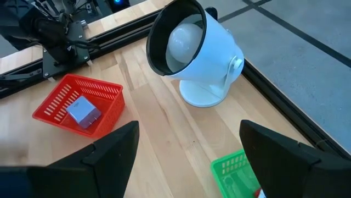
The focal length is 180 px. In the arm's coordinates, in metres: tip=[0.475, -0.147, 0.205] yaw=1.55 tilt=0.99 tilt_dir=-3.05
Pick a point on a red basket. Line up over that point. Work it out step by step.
Red basket: pixel (111, 111)
Spot straight below the gripper: (203, 187)
Error right in the picture ≈ -0.158 m
Error up in the picture ≈ 0.124 m
Picture right, in the arm's axes = (cos(yaw), sin(yaw)) = (cos(1.55), sin(1.55)) = (0.021, 1.000)
Picture up, in the arm's axes = (-sin(yaw), cos(yaw)) = (-1.000, 0.021)
Move = error right × picture right + error up × picture up = -0.158 × (0.021, 1.000) + 0.124 × (-1.000, 0.021) = (-0.127, -0.155) m
Goal = tip + move = (0.475, -0.147) + (-0.127, -0.155) = (0.348, -0.302) m
Length of the move = √((-0.127)² + (-0.155)²) = 0.200 m
Lined up before the move (within 0.02 m)? 0.200 ≥ 0.02, so no
